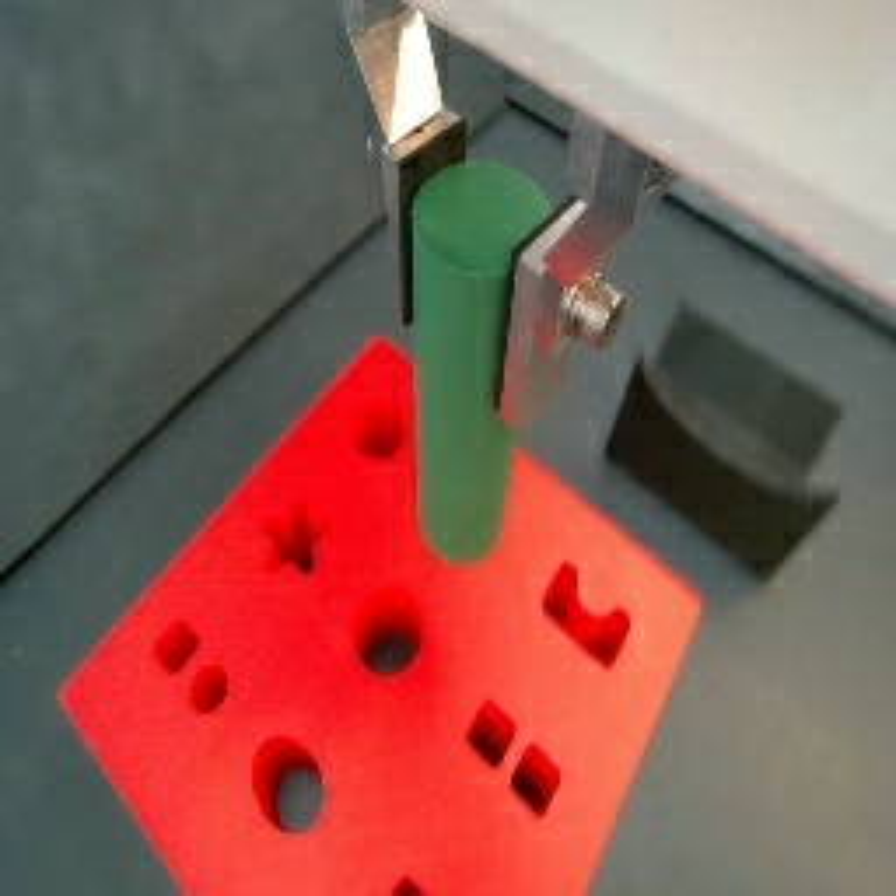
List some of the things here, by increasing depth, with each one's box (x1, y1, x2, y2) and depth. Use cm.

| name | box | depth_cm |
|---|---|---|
| red board with holes | [63, 343, 700, 896] | 25.9 |
| black curved block | [606, 308, 840, 574] | 38.5 |

